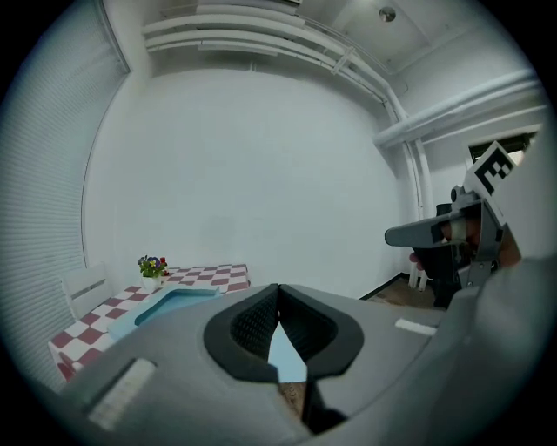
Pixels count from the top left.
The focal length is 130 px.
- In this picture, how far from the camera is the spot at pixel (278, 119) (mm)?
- Estimated at 947mm.
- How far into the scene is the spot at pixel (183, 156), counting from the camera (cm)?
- About 74cm from the camera.
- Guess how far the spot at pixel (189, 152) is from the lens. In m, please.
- Roughly 0.76m.
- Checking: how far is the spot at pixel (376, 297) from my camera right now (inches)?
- The depth is 50in.
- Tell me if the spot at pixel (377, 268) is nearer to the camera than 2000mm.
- Yes.
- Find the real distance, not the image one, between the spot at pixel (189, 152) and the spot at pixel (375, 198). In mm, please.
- Approximately 1835mm.
